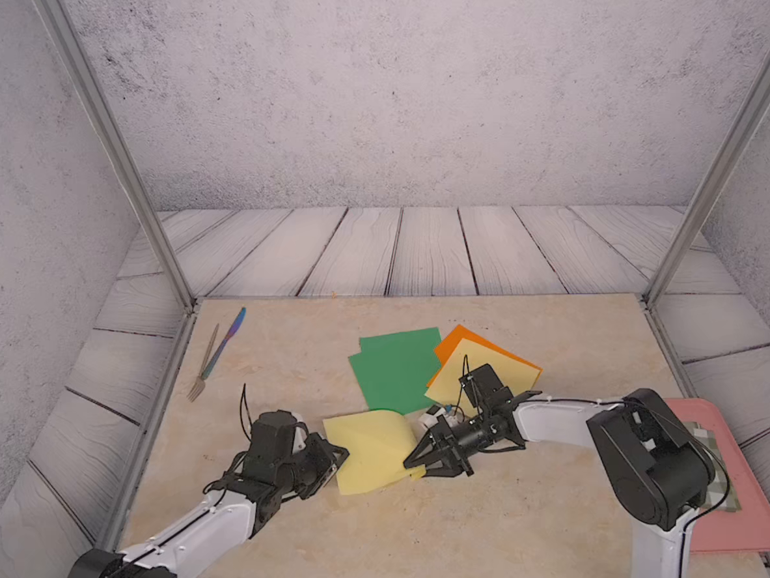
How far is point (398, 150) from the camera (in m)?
0.98
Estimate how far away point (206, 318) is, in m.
1.21
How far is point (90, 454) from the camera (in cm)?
88.2
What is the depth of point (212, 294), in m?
1.27
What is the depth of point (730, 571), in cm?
82.6
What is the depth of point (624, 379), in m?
1.07
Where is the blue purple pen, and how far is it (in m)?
(240, 318), 1.212 m
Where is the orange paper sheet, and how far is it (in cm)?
(444, 350), 114.2 cm
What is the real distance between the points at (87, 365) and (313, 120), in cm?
60.5
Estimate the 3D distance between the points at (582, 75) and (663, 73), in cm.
14.2
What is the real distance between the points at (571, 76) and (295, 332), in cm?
77.2
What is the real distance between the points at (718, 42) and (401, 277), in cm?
75.2
